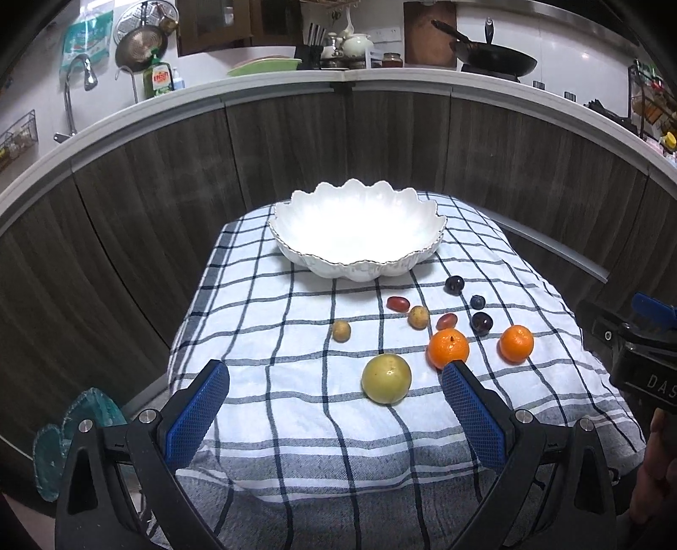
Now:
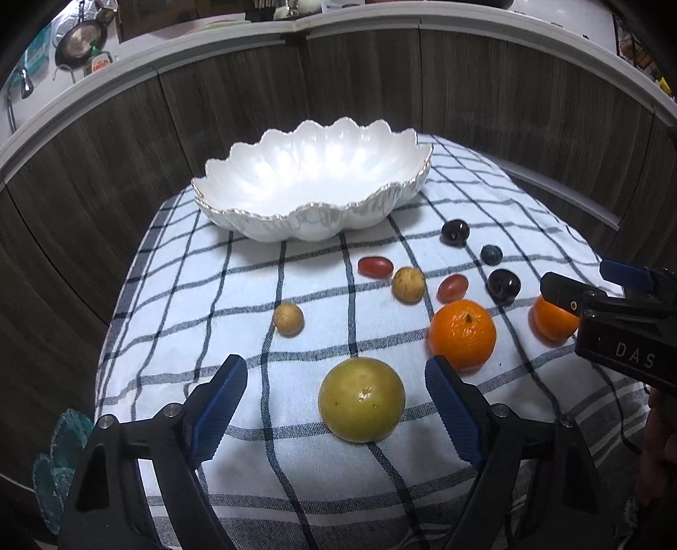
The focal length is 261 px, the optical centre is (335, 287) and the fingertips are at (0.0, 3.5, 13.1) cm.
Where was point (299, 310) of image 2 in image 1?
[349, 326]
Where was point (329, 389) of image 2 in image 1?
[370, 369]
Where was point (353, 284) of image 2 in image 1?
[383, 314]
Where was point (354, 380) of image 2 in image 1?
[386, 362]
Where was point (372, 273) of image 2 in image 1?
[396, 307]
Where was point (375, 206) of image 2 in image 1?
[403, 264]
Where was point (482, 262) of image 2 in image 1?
[470, 307]
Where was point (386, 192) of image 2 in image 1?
[411, 256]
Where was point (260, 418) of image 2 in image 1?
[320, 389]
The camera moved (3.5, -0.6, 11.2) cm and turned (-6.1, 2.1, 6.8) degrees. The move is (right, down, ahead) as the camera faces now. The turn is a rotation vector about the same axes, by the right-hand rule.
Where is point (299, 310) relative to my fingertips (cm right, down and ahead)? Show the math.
In image 1: (349, 326)
Lens distortion: small
Without the rotation = (349, 326) rotated by (6.1, -2.1, -6.8) degrees = (342, 297)
Parallax in x = 342 - 299 = 43 px
Pixels from centre = 342 - 335 = 7 px
Depth = (focal length * move right - pixels from centre * move ahead) / parallax = (261 * 3.5 - 7 * 11.2) / 43 = (913.5 - 78.4) / 43 = 835.1 / 43 = 19.4 cm
Right of the camera = (x - centre x) * depth / focal length = (299 - 335) * 19.4 / 261 = -2.7 cm
Down from the camera = (y - centre y) * depth / focal length = (310 - 287) * 19.4 / 261 = 1.7 cm
From the fingertips = (right, down, depth) - fingertips = (-2.7, 1.7, 19.4) - (0.0, 3.5, 13.1) = (-2.7, -1.8, 6.3) cm
If I closed now, would that point be between the fingertips? no
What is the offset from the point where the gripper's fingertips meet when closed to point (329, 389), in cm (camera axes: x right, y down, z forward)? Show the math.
In image 1: (370, 369)
Lens distortion: small
Without the rotation = (370, 369) rotated by (6.1, -2.1, -6.8) degrees = (367, 335)
Parallax in y = 335 - 389 = -54 px
Pixels from centre = 335 - 287 = 48 px
Depth = (focal length * move down - pixels from centre * move ahead) / parallax = (261 * (-0.6) - 48 * 11.2) / (-54) = (-156.6 - 537.6) / (-54) = -694.2 / (-54) = 12.9 cm
Right of the camera ≈ -0.3 cm
Down from the camera ≈ 5.3 cm
From the fingertips = (right, down, depth) - fingertips = (-0.3, 5.3, 12.9) - (0.0, 3.5, 13.1) = (-0.3, 1.8, -0.2) cm
If I closed now, would that point be between the fingertips? maybe
